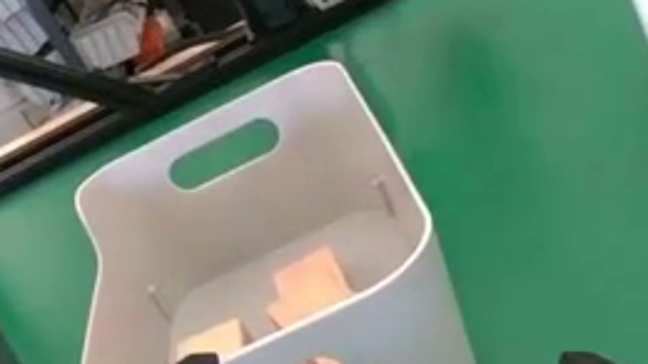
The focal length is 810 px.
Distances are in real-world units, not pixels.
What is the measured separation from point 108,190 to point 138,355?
0.274ft

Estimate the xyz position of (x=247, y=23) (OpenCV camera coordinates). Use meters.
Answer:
(-0.064, -0.131, 0.683)

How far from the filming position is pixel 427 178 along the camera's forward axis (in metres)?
0.407

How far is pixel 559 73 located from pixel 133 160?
231 millimetres

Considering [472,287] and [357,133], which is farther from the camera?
[357,133]

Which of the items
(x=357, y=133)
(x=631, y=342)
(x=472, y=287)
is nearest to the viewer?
(x=631, y=342)

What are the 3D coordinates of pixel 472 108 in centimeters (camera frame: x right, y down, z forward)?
(8.2, -4.0, 45.2)

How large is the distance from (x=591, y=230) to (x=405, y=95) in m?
0.209

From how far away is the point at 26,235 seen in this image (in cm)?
58.6

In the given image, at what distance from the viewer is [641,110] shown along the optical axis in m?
0.376

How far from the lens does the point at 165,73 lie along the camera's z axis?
702 millimetres

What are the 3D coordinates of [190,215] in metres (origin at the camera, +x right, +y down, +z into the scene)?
(-0.064, 0.017, 0.388)

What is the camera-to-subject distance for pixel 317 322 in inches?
7.89

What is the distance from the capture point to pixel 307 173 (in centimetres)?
38.6

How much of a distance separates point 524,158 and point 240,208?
0.449 feet

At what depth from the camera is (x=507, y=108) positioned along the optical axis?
1.427 feet

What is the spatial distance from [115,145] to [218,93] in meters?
0.096

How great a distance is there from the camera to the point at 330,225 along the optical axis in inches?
15.63

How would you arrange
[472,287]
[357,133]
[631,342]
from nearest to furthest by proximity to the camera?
[631,342], [472,287], [357,133]

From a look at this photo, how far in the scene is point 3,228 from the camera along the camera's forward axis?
623 millimetres

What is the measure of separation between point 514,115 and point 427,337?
23.5cm
